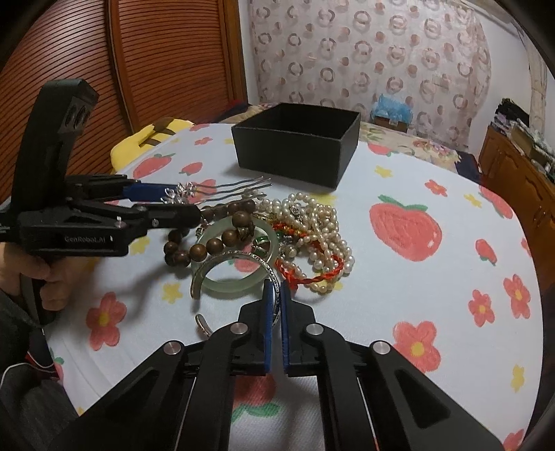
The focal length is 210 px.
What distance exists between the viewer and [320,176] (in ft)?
0.709

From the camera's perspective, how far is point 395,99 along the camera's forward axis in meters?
1.429

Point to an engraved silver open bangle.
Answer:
(239, 256)

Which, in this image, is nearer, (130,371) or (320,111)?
(130,371)

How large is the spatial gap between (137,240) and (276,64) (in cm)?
226.7

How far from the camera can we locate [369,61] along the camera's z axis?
128.6 centimetres

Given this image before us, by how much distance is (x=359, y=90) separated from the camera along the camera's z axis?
1.536 metres

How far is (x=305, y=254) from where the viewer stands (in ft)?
0.541

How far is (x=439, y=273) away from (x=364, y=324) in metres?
0.084

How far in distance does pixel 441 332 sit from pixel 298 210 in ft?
0.497

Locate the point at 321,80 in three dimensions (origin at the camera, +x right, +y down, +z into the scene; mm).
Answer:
(428, -1462, 1623)

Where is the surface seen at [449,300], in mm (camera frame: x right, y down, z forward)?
(136, 52, 121)

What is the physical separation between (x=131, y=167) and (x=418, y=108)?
6.935ft

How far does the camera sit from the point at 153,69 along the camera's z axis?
0.622 metres

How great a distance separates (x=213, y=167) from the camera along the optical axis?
0.274 meters

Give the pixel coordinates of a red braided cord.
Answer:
[322,274]

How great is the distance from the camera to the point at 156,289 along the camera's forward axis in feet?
0.495

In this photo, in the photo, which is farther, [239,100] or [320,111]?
[239,100]
